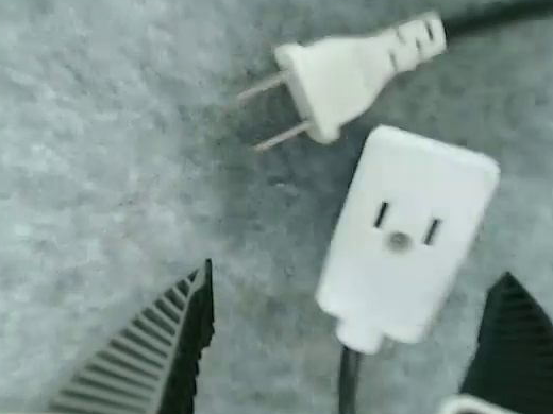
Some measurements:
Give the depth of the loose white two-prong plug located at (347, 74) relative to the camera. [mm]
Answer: 111 millimeters
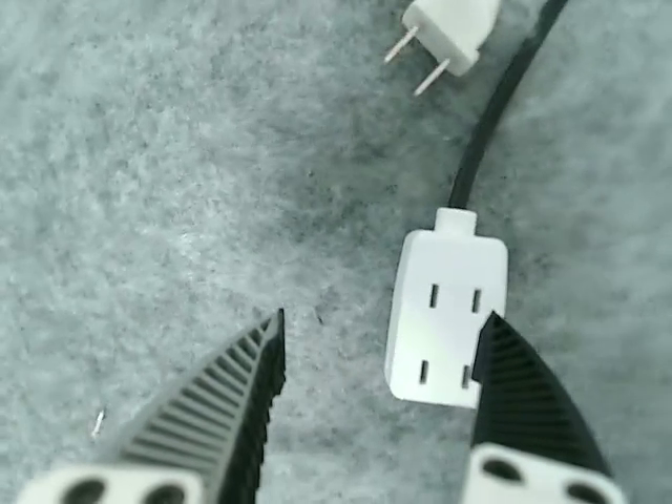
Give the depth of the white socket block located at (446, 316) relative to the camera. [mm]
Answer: 132 millimeters
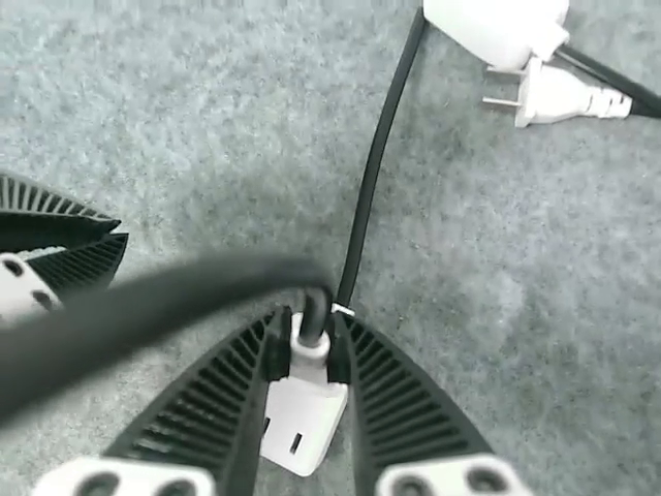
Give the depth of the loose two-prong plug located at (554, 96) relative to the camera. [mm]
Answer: 169 millimeters
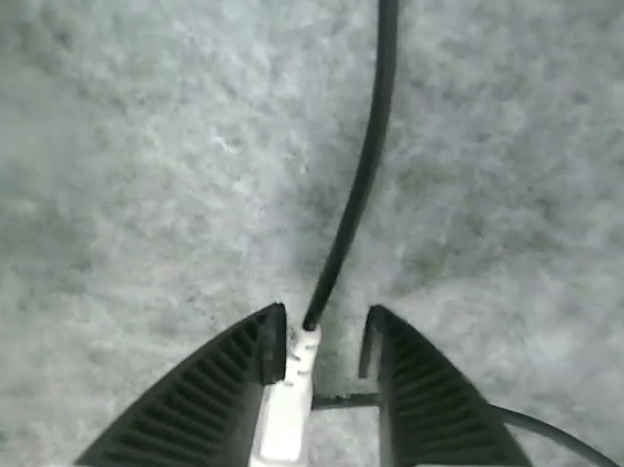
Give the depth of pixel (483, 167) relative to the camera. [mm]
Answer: 114 millimeters
